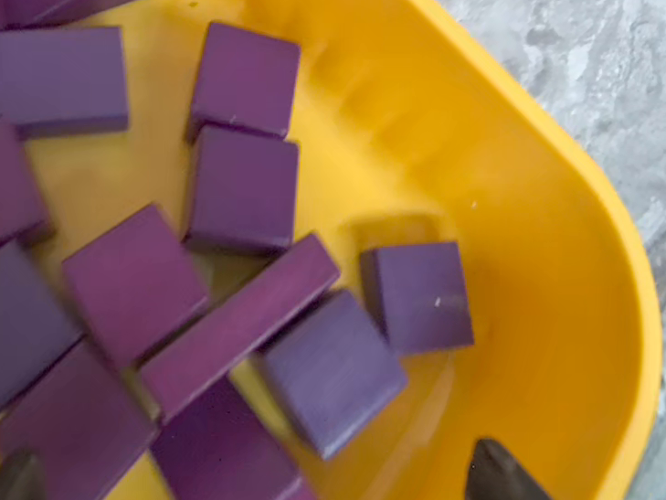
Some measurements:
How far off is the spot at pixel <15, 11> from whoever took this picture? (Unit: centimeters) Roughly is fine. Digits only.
17
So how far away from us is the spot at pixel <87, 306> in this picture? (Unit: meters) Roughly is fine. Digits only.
0.15
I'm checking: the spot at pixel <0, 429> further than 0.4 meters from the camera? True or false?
False.
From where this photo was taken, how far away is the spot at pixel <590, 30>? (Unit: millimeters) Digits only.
257
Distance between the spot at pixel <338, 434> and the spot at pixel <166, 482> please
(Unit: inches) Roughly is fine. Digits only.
2
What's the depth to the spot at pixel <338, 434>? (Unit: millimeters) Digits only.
171
